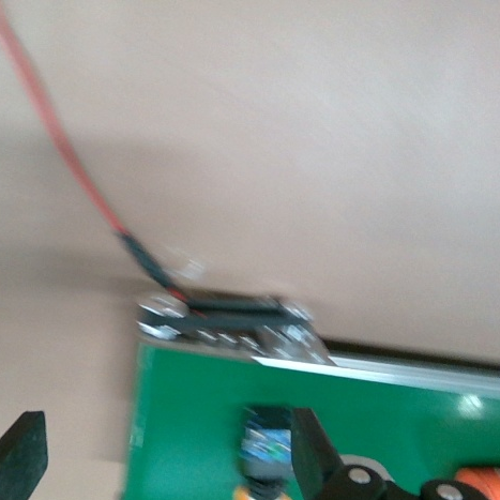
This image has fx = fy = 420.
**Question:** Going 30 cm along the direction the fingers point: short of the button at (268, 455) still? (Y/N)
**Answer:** N

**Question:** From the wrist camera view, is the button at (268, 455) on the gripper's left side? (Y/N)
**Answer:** N

